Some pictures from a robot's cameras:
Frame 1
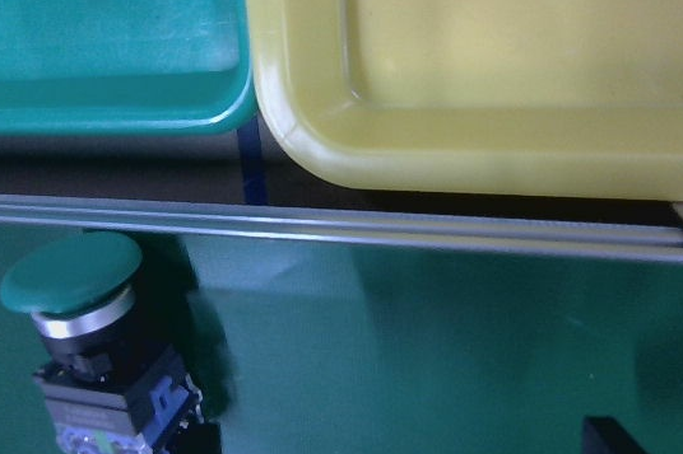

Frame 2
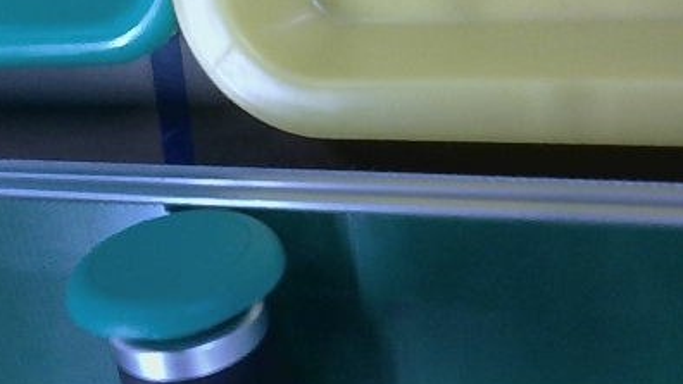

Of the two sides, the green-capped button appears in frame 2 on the left.
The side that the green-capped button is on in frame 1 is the left.
